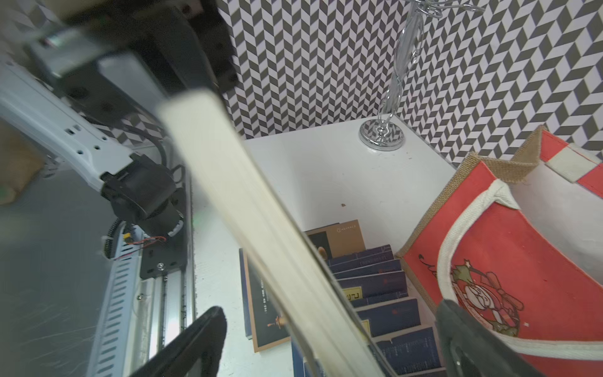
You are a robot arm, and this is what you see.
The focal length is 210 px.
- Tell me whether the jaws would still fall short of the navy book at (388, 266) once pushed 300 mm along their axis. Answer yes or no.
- No
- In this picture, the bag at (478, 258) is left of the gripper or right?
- Right
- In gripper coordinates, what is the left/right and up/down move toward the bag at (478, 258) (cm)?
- 20.2 cm right and 9.2 cm down
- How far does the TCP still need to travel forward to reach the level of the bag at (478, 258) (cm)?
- 13.6 cm
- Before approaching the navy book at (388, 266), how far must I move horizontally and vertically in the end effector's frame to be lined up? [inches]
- 4.9 in right and 6.4 in down
